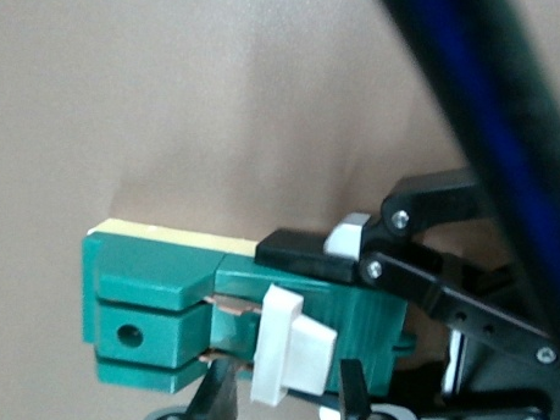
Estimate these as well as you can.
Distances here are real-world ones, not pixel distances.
need distance the spot at (96,407) to the spot at (465,297)
Answer in a sentence.
Answer:
The distance is about 0.174 metres.
which of the spot at (465,297) and the spot at (254,231) does the camera see from farther away
Answer in a sentence.
Answer:
My answer is the spot at (254,231).
What's the z-distance of the spot at (277,313) from the camera? Tell me briefly.
Answer:
0.149 metres, roughly.
Estimate the distance between the camera and the spot at (542,208). Tell me briefly.
Answer:
Depth: 0.156 metres.
What is the depth value of the spot at (156,15)? Tell me briefly.
Answer:
Somewhere near 0.170 metres.
Which sits further from the lens, the spot at (484,349) or the spot at (96,407)? Answer in a sentence.
Answer:
I'd go with the spot at (96,407).
